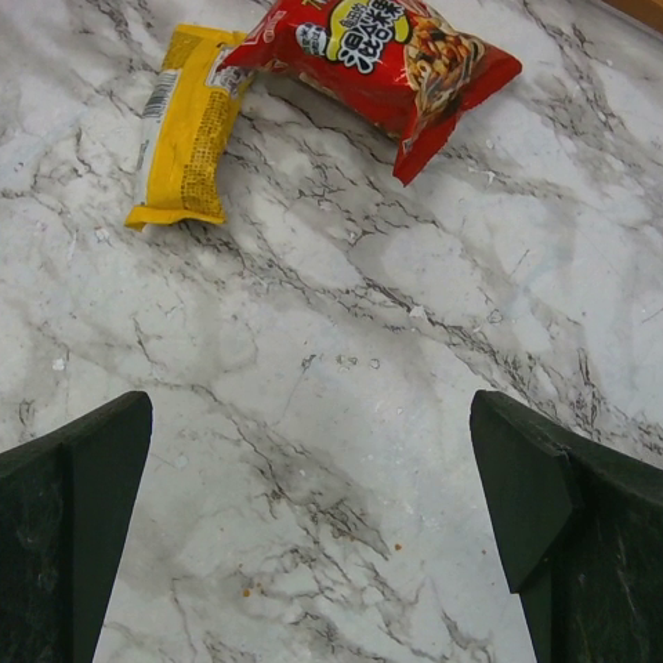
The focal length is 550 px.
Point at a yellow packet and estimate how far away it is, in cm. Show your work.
Position in the image: (192, 107)
Edge pixels: (144, 123), (228, 138)
Span in the image = sqrt((228 - 144)^2 + (138 - 123)^2) = 85 px
Physical span: about 4.5 cm
Distance from the camera = focal length * physical span / span in the image = 550 * 4.5 / 85 = 29.1 cm
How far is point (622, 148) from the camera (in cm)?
31.9
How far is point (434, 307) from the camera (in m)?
0.300
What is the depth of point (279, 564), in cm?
27.9
